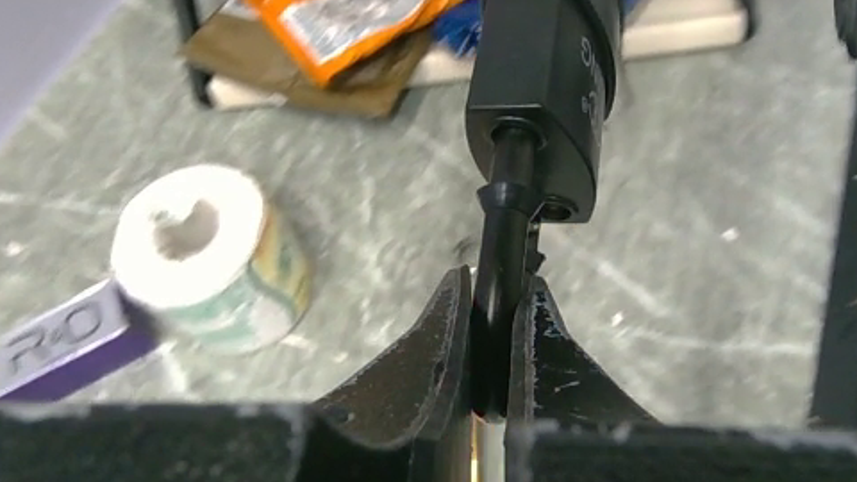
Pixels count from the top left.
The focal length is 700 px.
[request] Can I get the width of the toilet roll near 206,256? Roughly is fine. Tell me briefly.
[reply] Approximately 0.14m.
